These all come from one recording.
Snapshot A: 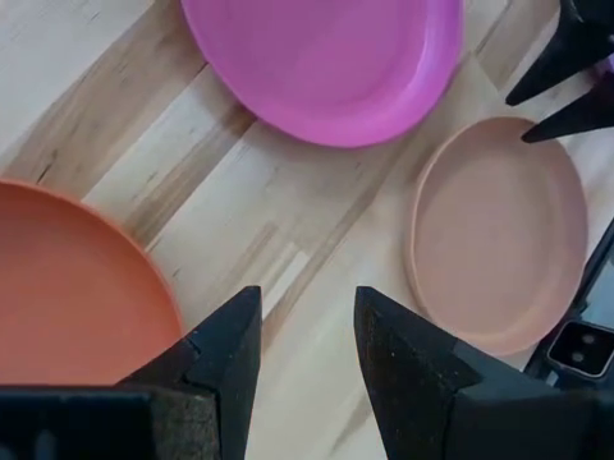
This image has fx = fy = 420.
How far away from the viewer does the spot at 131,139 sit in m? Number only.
0.232
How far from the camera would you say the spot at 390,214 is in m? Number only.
0.311
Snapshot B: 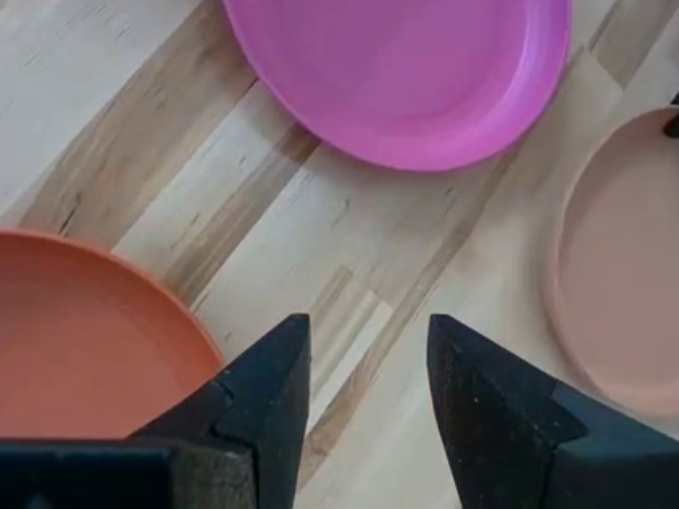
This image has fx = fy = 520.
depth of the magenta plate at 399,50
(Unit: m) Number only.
0.284
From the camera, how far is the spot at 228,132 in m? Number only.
0.256
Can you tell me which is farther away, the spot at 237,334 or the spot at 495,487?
spot at 237,334
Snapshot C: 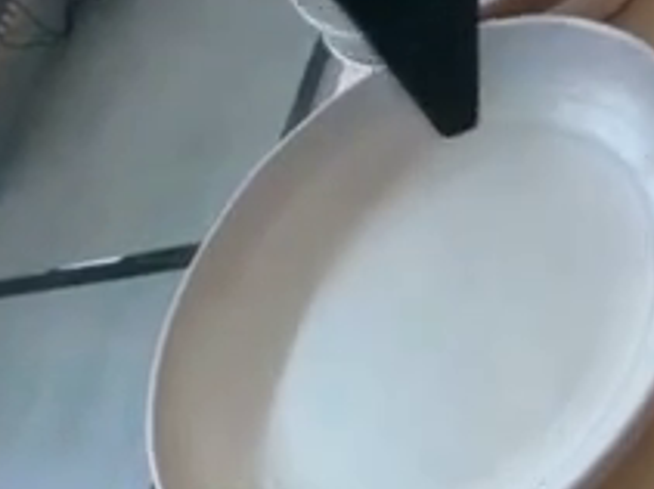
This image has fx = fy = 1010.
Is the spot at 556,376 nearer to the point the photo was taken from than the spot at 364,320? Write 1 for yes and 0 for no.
1
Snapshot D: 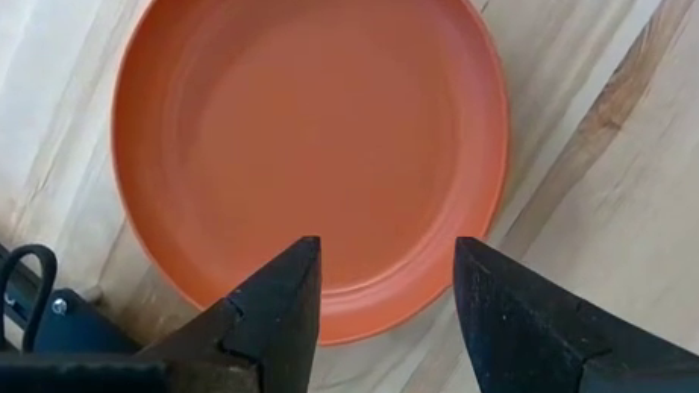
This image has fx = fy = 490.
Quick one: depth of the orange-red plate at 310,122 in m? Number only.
0.252
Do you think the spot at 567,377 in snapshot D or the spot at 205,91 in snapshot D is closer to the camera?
spot at 567,377 in snapshot D
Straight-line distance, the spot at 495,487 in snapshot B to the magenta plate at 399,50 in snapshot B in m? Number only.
0.254
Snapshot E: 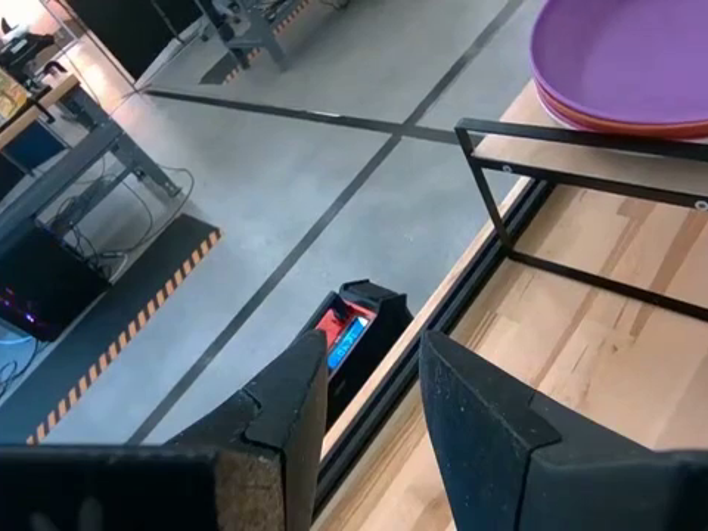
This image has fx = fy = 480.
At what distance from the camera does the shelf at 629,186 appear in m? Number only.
0.313
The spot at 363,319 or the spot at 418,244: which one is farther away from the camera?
spot at 418,244
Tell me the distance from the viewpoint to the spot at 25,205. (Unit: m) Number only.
2.475
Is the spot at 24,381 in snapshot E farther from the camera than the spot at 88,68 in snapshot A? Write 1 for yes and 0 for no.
1
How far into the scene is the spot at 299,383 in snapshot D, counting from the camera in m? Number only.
0.082
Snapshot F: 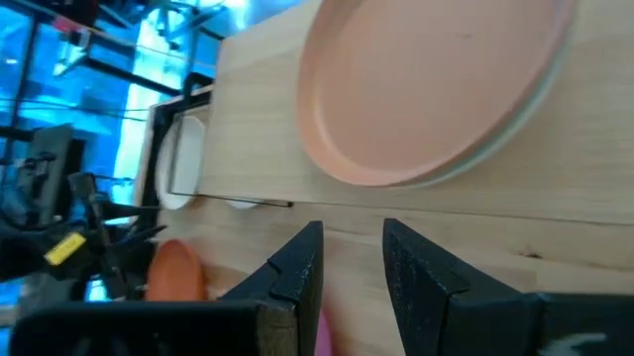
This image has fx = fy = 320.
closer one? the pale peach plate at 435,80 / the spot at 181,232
pale peach plate at 435,80
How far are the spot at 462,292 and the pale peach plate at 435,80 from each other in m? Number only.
0.182
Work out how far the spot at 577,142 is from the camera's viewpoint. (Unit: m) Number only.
0.160
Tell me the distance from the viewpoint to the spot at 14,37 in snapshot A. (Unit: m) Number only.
0.205
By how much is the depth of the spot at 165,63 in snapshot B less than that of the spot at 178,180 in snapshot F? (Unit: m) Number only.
0.486
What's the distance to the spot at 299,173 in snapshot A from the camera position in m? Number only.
0.278
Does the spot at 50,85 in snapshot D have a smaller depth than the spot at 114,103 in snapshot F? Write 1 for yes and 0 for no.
1
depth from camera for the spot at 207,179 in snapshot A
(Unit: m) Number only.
0.252
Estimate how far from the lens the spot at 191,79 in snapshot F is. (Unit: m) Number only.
0.717
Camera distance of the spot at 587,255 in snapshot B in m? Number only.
0.328
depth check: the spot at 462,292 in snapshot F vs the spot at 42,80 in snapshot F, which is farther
spot at 42,80 in snapshot F
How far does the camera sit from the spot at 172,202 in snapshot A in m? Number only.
0.243
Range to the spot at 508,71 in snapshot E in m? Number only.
2.240
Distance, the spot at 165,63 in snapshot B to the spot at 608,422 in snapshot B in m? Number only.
0.242
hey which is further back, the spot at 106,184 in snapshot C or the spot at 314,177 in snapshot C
spot at 106,184 in snapshot C
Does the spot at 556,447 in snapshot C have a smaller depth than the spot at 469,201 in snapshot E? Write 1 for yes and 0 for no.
1
